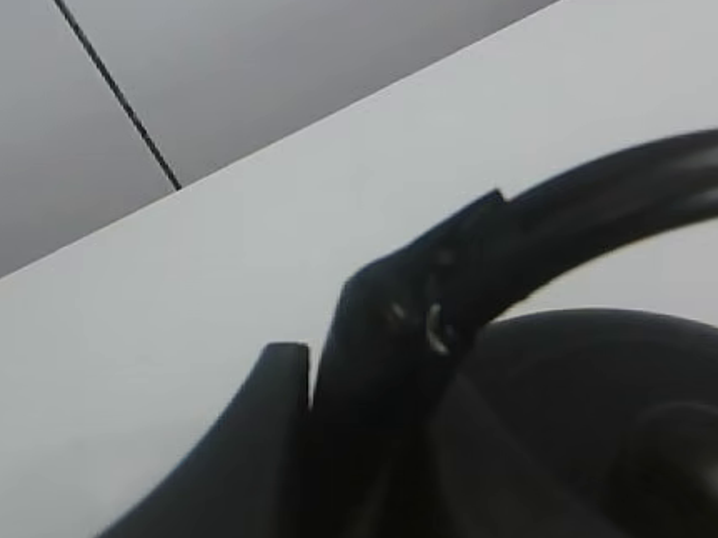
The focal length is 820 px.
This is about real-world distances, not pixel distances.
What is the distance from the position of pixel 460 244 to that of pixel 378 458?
1.04 inches

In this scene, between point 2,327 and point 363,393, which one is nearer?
point 363,393

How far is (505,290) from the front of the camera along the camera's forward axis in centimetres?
8.5

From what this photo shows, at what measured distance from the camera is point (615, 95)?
1.359ft

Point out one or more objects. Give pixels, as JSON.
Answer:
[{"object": "lid knob", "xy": [692, 477]}]

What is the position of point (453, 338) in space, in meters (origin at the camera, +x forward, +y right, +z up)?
(0.088, 0.010, -0.007)

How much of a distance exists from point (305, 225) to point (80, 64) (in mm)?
155

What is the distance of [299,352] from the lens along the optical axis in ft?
0.38

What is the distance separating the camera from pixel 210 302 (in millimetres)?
416

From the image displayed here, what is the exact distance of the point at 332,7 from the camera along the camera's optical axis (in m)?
0.48

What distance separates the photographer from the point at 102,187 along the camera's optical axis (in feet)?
1.65

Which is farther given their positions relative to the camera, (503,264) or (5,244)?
(5,244)

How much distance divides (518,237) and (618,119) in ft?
1.13

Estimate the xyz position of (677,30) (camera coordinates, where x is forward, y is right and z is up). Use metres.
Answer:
(0.430, 0.169, 0.126)

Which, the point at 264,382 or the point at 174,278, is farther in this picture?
the point at 174,278

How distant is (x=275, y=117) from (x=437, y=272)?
0.45 meters

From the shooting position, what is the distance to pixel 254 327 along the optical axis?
39.5 centimetres

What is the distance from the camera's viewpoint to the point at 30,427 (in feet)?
1.32
